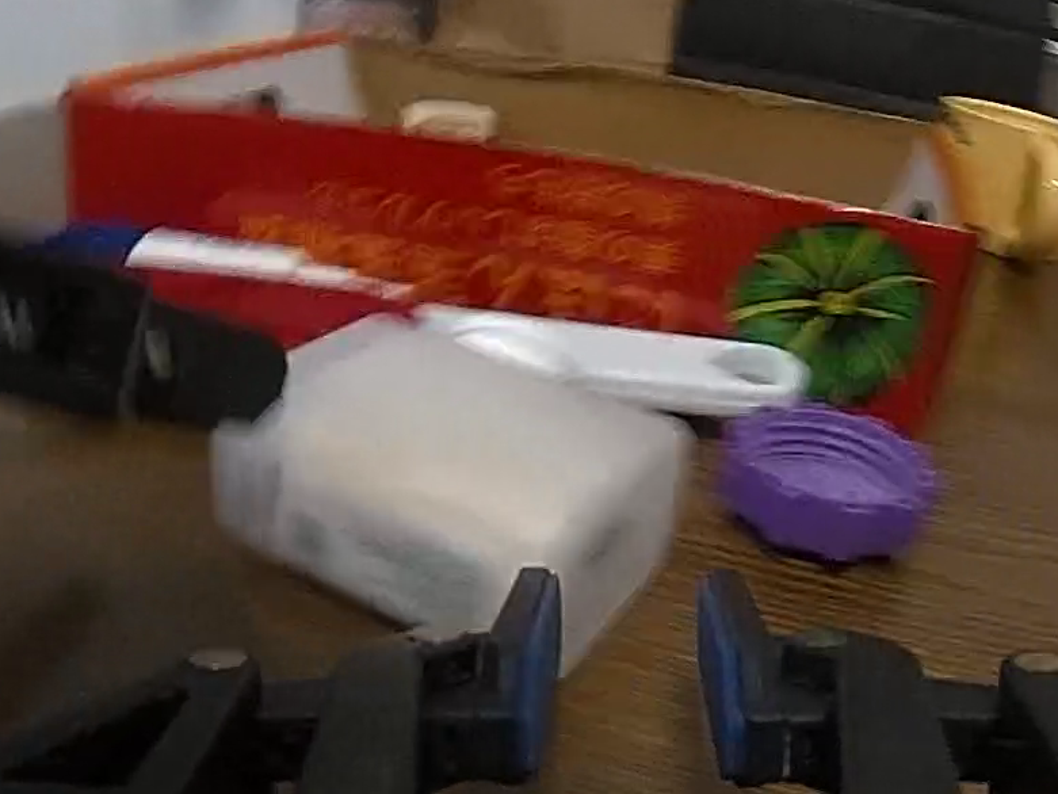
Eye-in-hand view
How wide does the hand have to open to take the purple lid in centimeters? 5.4 cm.
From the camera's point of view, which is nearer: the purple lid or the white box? The white box.
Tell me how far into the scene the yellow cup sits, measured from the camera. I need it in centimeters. 52.7 cm.
